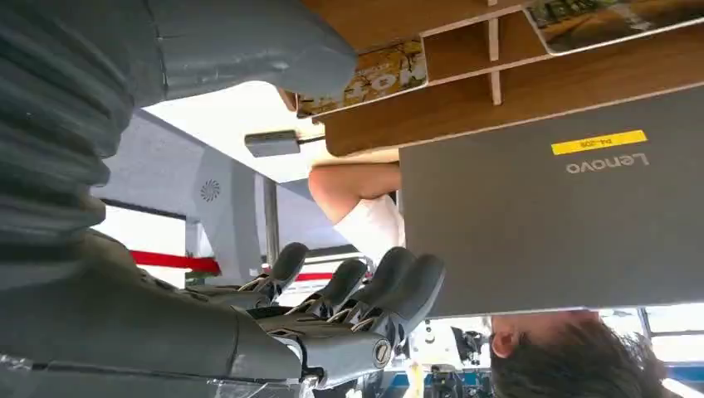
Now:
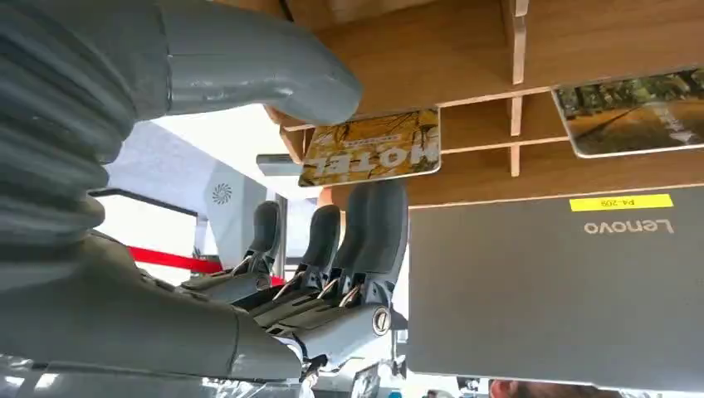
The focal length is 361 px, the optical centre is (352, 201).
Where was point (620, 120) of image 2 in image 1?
[587, 23]
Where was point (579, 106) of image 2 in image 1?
[550, 18]
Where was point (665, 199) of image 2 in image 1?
[639, 135]
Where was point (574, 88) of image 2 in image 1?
[544, 4]
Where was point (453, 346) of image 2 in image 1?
[453, 290]
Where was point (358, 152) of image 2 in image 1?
[350, 84]
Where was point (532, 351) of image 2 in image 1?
[527, 286]
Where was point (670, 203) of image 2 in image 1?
[644, 138]
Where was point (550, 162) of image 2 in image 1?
[529, 88]
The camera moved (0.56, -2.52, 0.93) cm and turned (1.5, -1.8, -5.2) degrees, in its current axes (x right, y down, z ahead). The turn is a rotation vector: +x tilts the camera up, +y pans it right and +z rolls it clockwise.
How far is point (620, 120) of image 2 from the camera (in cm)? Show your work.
In image 1: (587, 23)
Lens distortion: small
With the camera's turn undone = (587, 23) rotated by (-1.5, 1.8, 5.2) degrees = (616, 53)
Parallax in y = 53 − 120 = -67 px
Pixels from centre = 53 − 201 = -148 px
Depth = (focal length × move down − pixels from centre × move ahead) / parallax = (361 × (-2.52) − (-148) × 0.93) / (-67) = (-909.72 − (-137.64)) / (-67) = -772.08 / (-67) = 11.5 cm
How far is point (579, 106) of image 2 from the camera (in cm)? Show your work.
In image 1: (550, 18)
Lens distortion: small
With the camera's turn undone = (550, 18) rotated by (-1.5, 1.8, 5.2) degrees = (578, 46)
Parallax in y = 46 − 106 = -60 px
Pixels from centre = 46 − 201 = -155 px
Depth = (focal length × move down − pixels from centre × move ahead) / parallax = (361 × (-2.52) − (-155) × 0.93) / (-60) = (-909.72 − (-144.15)) / (-60) = -765.57 / (-60) = 12.8 cm
